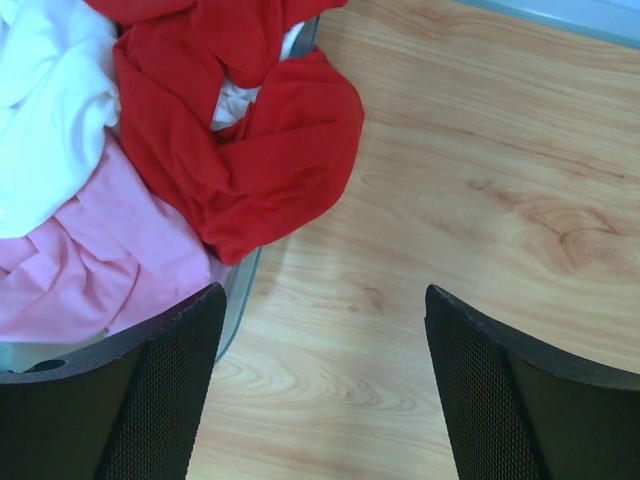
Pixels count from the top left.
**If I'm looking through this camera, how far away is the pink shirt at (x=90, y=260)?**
Approx. 264mm.

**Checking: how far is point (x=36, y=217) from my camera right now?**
Approx. 242mm.

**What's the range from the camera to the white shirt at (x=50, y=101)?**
Approx. 214mm.

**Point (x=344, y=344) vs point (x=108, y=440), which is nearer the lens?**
Point (x=108, y=440).

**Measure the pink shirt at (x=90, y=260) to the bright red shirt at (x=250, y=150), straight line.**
Approx. 141mm.

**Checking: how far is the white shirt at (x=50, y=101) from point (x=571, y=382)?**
Approx. 266mm.

